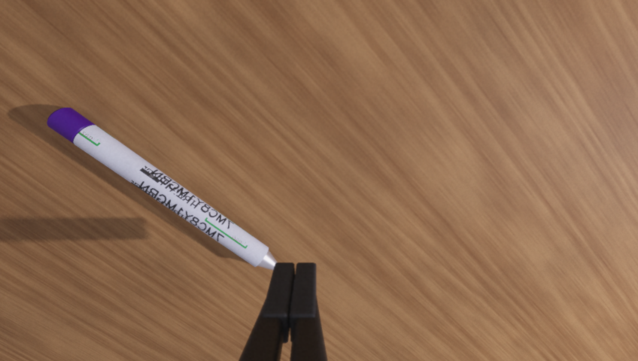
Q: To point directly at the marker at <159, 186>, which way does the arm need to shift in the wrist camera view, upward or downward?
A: up
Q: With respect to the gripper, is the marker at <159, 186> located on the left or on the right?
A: left
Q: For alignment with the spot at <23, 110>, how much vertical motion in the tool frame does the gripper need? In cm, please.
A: up: 6.8
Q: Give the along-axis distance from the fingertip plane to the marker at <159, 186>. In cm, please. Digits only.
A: 3.0
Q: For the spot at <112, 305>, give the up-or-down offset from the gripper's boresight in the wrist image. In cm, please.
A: down: 5.7
